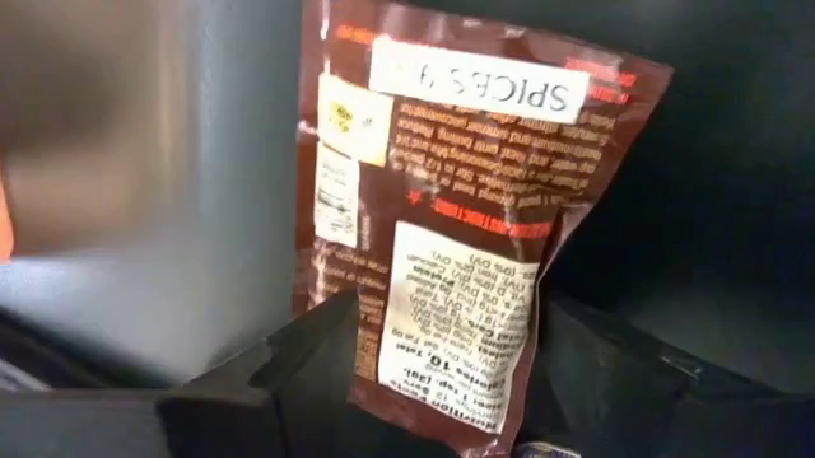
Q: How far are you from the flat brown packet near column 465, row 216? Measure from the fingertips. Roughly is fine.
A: 0.03 meters
